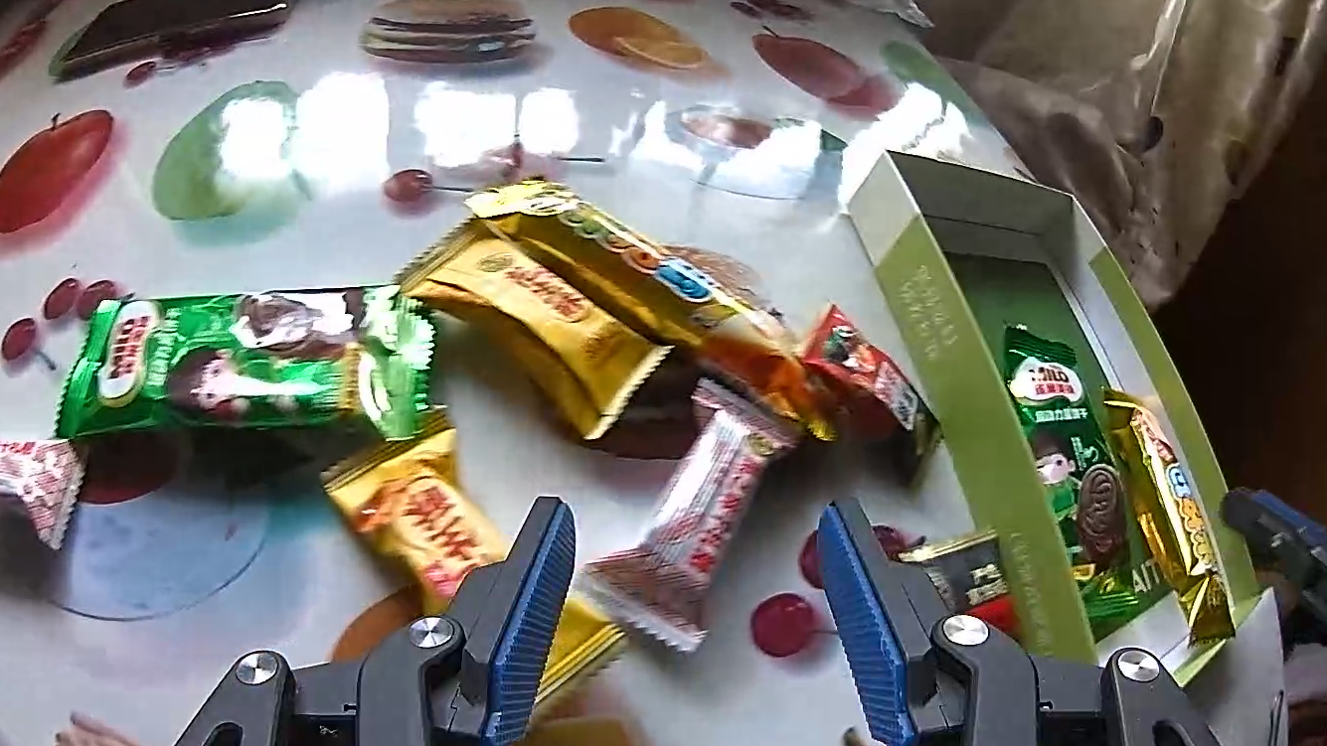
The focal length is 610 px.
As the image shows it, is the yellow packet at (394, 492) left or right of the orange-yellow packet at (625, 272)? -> left
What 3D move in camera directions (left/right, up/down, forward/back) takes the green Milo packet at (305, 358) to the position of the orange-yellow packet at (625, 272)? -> 85 millimeters right, 26 millimeters up, 42 millimeters forward
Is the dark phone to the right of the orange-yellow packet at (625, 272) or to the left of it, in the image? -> left
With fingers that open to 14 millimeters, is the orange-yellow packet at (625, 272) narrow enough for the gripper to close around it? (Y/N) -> N
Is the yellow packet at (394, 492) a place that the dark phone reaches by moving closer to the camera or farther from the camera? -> closer
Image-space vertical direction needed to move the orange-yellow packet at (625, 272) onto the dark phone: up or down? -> up
